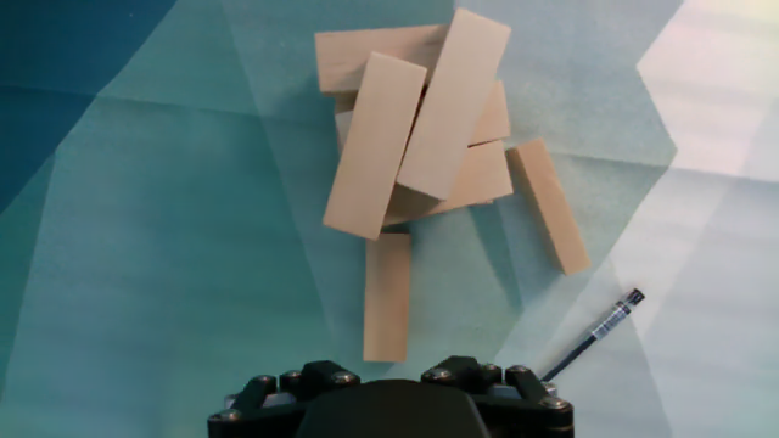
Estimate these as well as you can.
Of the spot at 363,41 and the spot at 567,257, the spot at 363,41 is higher.
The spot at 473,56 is 8.7 cm above the table.
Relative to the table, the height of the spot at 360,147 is 8.8 cm.
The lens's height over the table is 33.5 cm.
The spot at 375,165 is 8.9 cm above the table.
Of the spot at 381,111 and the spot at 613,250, the spot at 381,111 is higher.
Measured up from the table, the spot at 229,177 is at 0.0 cm.
